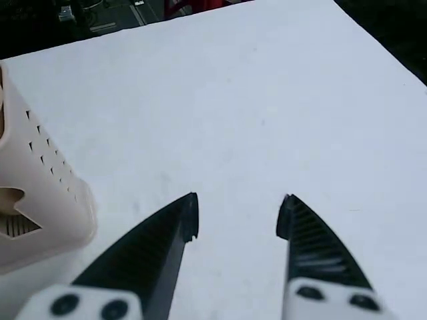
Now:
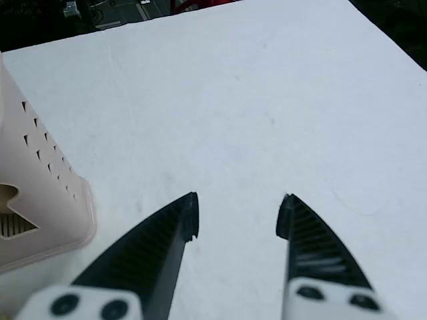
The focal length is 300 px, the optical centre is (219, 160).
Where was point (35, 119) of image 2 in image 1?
[38, 126]
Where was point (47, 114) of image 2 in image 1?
[46, 119]
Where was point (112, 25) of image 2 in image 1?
[107, 26]
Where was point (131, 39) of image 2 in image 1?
[126, 45]
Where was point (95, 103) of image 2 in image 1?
[92, 108]
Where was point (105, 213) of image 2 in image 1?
[104, 213]
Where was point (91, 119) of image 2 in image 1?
[89, 123]
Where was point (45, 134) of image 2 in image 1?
[47, 140]
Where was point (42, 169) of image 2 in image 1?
[45, 173]
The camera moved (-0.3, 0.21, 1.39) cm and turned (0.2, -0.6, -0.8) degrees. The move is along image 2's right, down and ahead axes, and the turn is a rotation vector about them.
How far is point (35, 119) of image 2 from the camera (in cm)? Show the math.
Match in image 1: (38, 126)
Lens distortion: small
Without the rotation = (38, 126) rotated by (-0.2, 0.6, 0.8) degrees = (43, 125)
Disparity in x = 43 - 35 = 8 px, too small to triangulate
Estimated depth ~ 19.8 cm
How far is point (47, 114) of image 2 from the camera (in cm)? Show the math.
Match in image 1: (46, 119)
Lens distortion: small
Without the rotation = (46, 119) rotated by (-0.2, 0.6, 0.8) degrees = (51, 118)
Disparity in x = 51 - 47 = 4 px, too small to triangulate
Estimated depth ~ 33.5 cm
